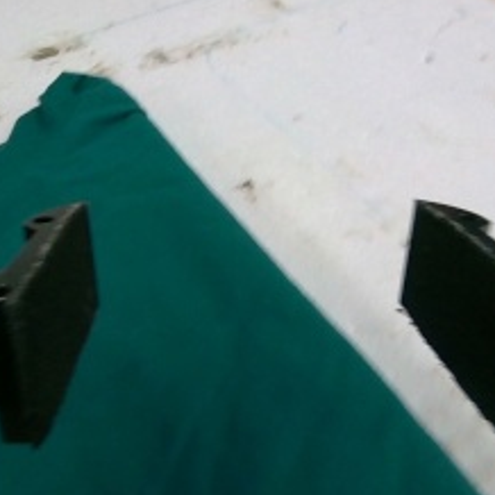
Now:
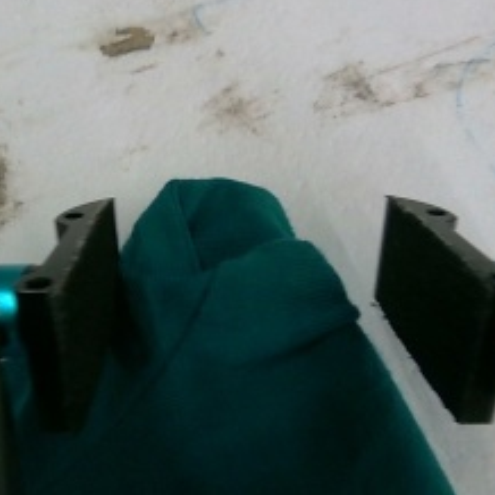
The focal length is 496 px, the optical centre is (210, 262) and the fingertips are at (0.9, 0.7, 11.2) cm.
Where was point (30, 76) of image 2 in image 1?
out of view
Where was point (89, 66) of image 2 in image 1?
[27, 65]
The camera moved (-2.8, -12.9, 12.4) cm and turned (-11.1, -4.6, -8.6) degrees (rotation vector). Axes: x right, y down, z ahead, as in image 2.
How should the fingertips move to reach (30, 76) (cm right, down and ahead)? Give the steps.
Match in image 1: out of view, so can't triangulate
Estimated depth ≈ 14.9 cm
Right of the camera = (x − centre x) × depth / focal length = (30 − 210) × 14.9 / 496 = -5.4 cm
Down from the camera = (y − centre y) × depth / focal length = (76 − 262) × 14.9 / 496 = -5.6 cm
From the fingertips = (right, down, depth) − fingertips = (-5.4, -5.6, 14.9) − (0.9, 0.7, 11.2) = (-6.3, -6.3, 3.7) cm
If I closed now, would that point be between the fingertips? no
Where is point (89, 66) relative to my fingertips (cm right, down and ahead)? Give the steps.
Match in image 1: (27, 65)
Lens distortion: small
Without the rotation = (27, 65) rotated by (11.1, 4.6, 8.6) degrees = (95, -76)
Disparity in y = -76 − 66 = -142 px
Pixels from centre = -76 − 262 = -338 px
Depth = (focal length × move down − pixels from centre × move ahead) / disparity = (496 × (-12.9) − (-338) × 12.4) / (-142) = (-6398.4 − (-4191.2)) / (-142) = -2207.2 / (-142) = 15.5 cm
Right of the camera = (x − centre x) × depth / focal length = (89 − 210) × 15.5 / 496 = -3.8 cm
Down from the camera = (y − centre y) × depth / focal length = (66 − 262) × 15.5 / 496 = -6.1 cm
From the fingertips = (right, down, depth) − fingertips = (-3.8, -6.1, 15.5) − (0.9, 0.7, 11.2) = (-4.7, -6.8, 4.3) cm
If I closed now, would that point be between the fingertips? no
